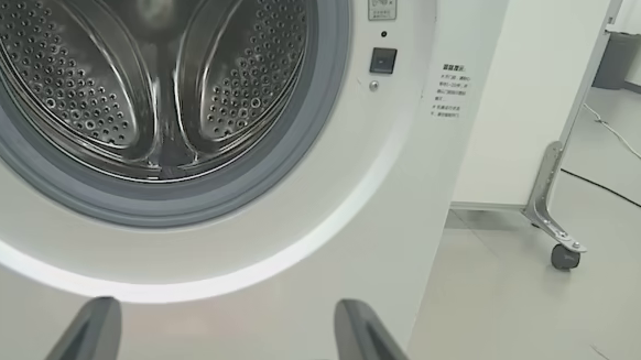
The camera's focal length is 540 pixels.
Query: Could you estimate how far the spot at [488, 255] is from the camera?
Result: 122.6 cm
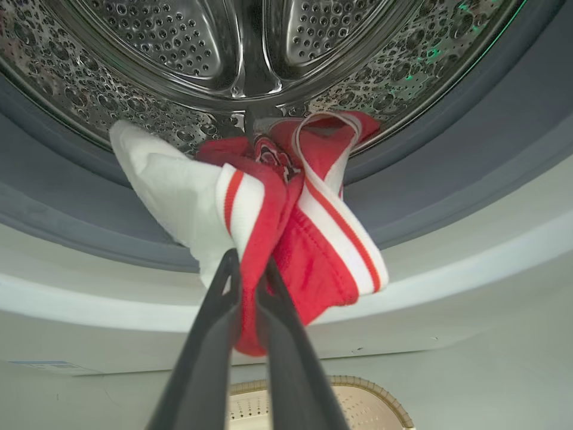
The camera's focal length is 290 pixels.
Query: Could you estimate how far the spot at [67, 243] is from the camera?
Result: 14.6 cm
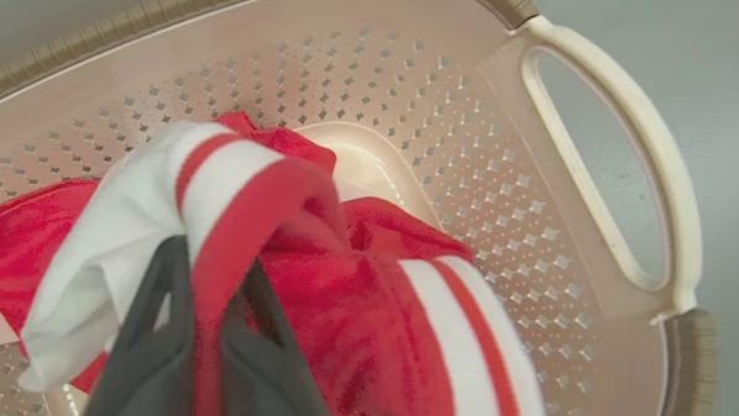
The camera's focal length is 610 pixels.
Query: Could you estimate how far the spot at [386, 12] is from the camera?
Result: 24.0 cm
